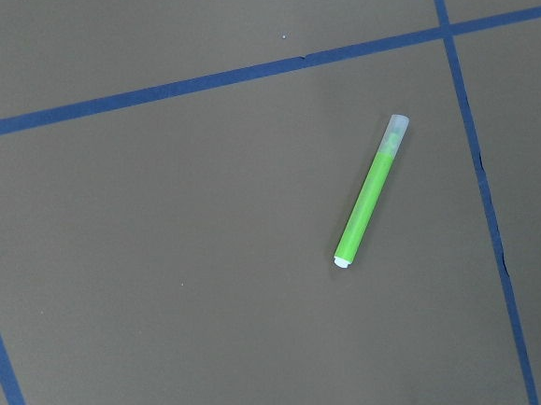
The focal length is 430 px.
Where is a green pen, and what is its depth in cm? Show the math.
Pixel: (364, 206)
Edge pixels: (340, 266), (401, 114)
Span in the image = sqrt((401 - 340)^2 + (266 - 114)^2) = 164 px
Actual span ≈ 13.4 cm
Distance = focal length * actual span / span in the image = 430 * 13.4 / 164 = 35.1 cm
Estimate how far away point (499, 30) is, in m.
0.39
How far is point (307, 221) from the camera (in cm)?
35.1
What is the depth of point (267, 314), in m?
0.34
